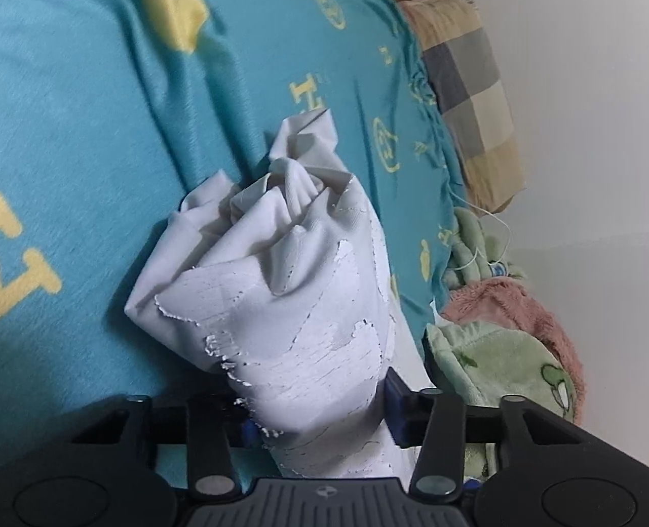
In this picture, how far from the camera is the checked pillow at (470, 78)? The camera is 88.8 cm from the checked pillow at (470, 78).
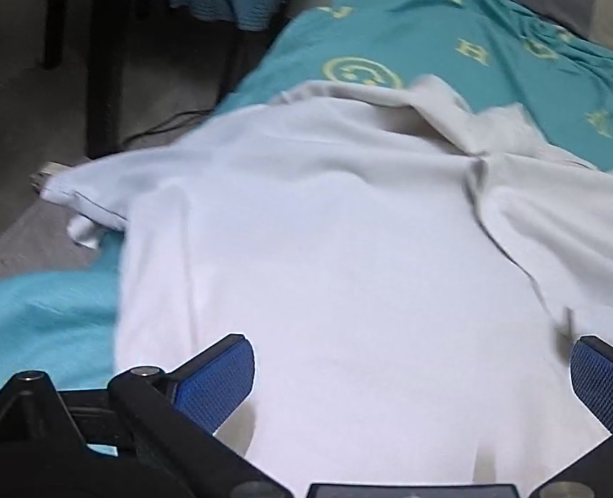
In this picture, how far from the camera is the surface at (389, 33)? The camera is 55.2 cm from the surface at (389, 33).
